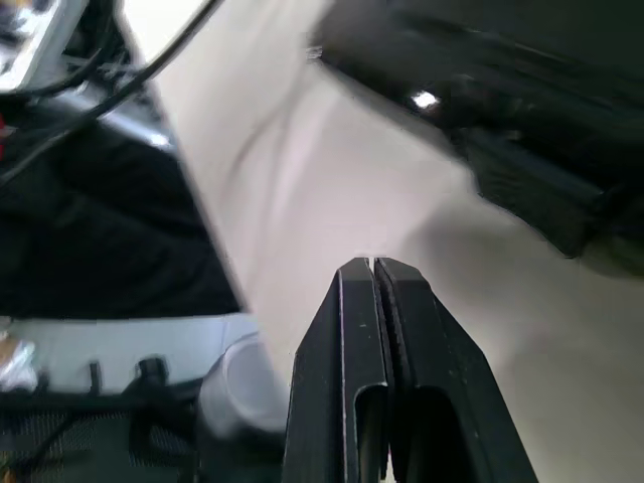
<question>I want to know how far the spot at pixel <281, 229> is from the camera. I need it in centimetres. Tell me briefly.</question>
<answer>The spot at pixel <281, 229> has a depth from the camera of 17.2 cm.</answer>
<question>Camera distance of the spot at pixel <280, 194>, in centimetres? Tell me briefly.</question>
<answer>The estimated depth of the spot at pixel <280, 194> from the camera is 17.8 cm.</answer>
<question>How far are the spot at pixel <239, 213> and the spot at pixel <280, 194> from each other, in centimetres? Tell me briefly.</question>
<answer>Going straight from the spot at pixel <239, 213> to the spot at pixel <280, 194> covers 2.8 cm.</answer>
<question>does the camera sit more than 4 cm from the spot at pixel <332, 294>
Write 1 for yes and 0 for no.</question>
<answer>1</answer>
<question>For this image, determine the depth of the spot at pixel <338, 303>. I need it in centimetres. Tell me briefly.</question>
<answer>In this image, the depth of the spot at pixel <338, 303> is roughly 7.5 cm.</answer>
